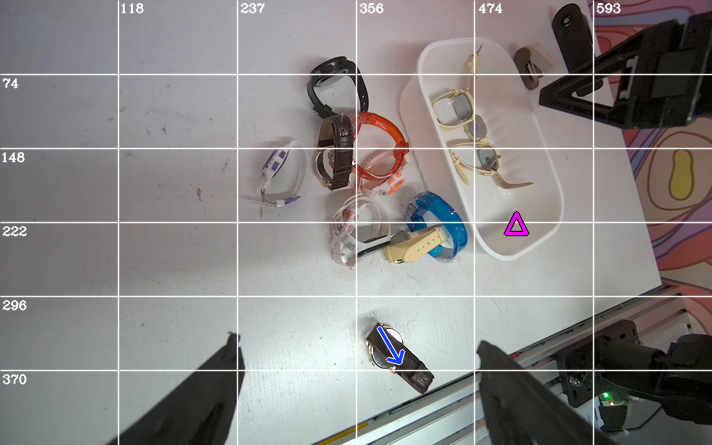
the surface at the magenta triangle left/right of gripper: right
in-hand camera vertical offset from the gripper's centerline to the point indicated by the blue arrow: down by 12 centimetres
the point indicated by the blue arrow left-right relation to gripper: right
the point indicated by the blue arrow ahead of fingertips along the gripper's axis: 8 centimetres
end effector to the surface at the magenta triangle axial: 26 centimetres
